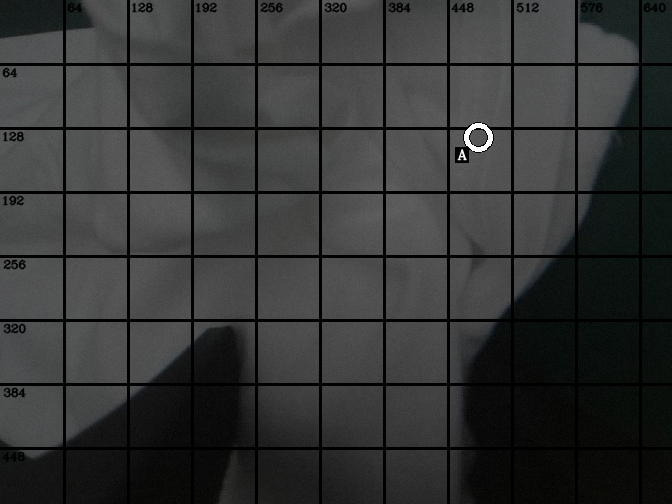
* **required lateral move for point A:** right
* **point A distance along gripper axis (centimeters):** 0.6
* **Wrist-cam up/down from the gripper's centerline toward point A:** up
